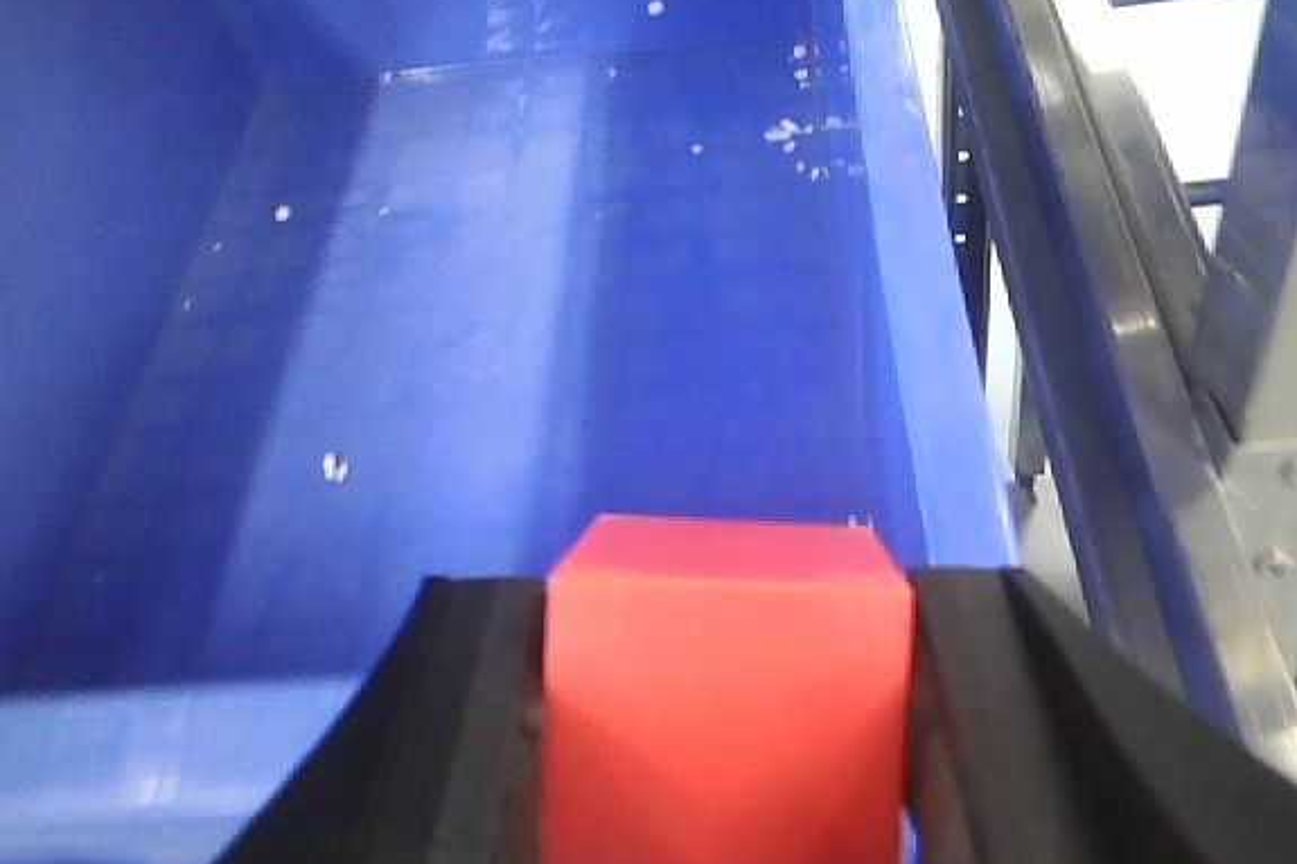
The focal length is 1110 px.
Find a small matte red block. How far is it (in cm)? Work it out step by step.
Location: (729, 659)
Edge pixels: (548, 720), (904, 726)
Size in the image = sqrt((904 - 548)^2 + (726 - 720)^2) = 356 px
Physical size: about 3.2 cm
Distance from the camera = focal length * physical size / size in the image = 1110 * 3.2 / 356 = 10.0 cm
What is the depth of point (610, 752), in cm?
10.1
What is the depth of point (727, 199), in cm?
52.2
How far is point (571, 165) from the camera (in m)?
0.550
